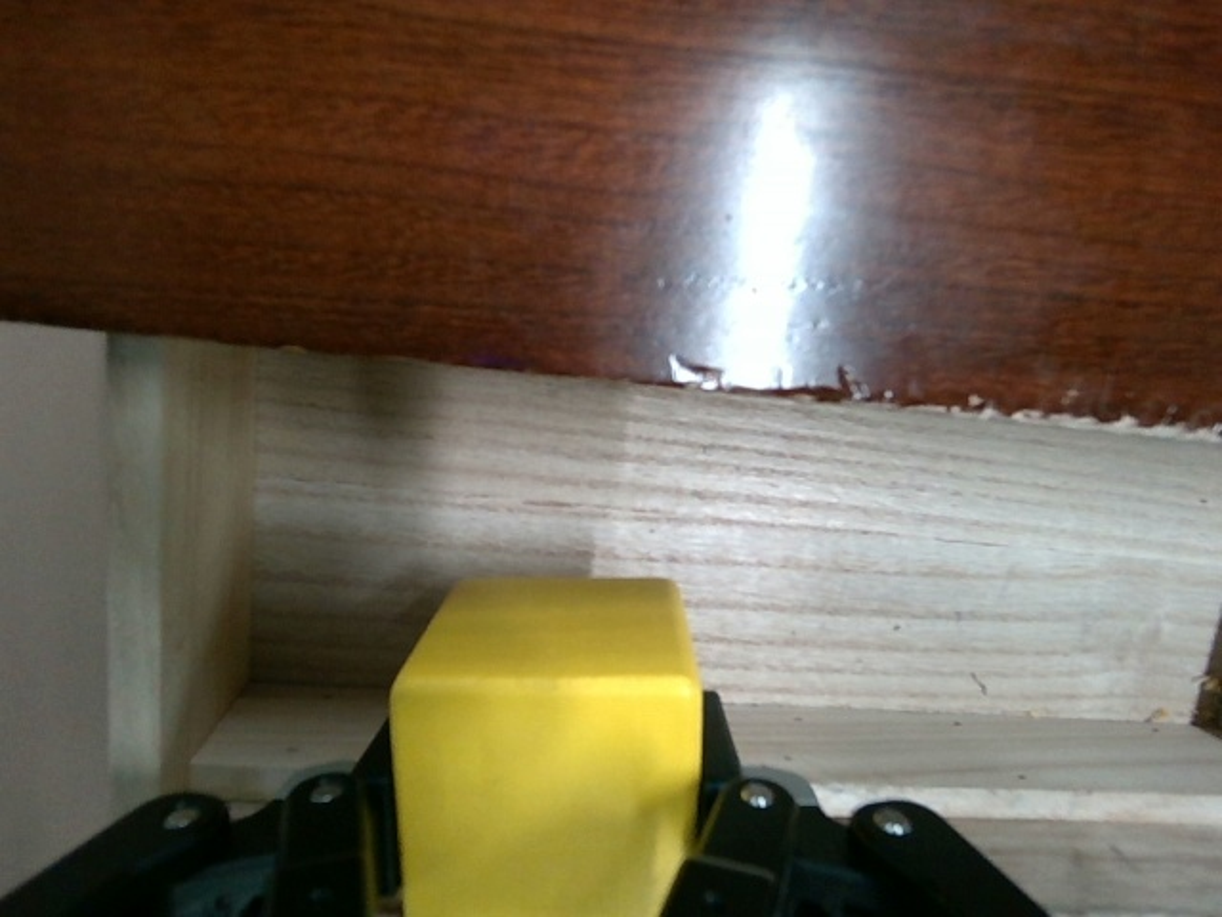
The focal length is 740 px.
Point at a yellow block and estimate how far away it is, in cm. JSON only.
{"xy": [545, 698], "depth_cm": 11.7}
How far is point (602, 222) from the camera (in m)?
0.105
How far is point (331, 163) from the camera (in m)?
0.099
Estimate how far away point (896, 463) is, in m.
0.210
